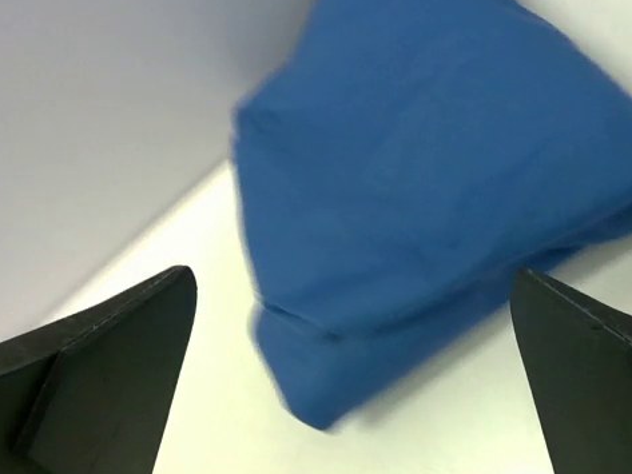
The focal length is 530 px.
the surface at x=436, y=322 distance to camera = 11.6 inches
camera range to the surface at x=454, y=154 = 12.0 inches
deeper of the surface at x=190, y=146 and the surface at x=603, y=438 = the surface at x=190, y=146
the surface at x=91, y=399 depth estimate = 3.9 inches
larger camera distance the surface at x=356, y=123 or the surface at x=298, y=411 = the surface at x=356, y=123
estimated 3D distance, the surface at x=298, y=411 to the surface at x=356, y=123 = 7.6 inches
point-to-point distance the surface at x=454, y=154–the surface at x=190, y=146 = 13.8 inches
